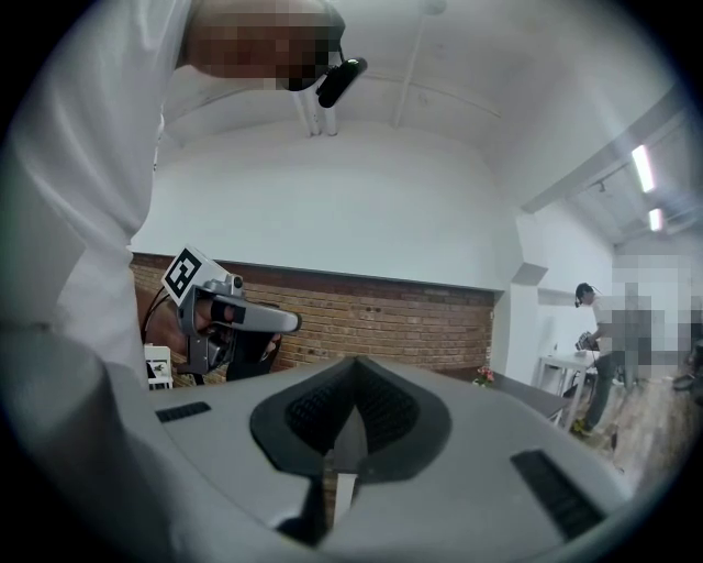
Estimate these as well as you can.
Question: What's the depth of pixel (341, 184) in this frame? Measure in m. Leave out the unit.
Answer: 1.23

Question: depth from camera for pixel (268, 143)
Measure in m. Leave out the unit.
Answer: 1.34

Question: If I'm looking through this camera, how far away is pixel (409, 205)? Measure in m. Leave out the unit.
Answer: 1.20

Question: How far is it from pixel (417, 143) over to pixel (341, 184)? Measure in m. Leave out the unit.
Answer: 0.98

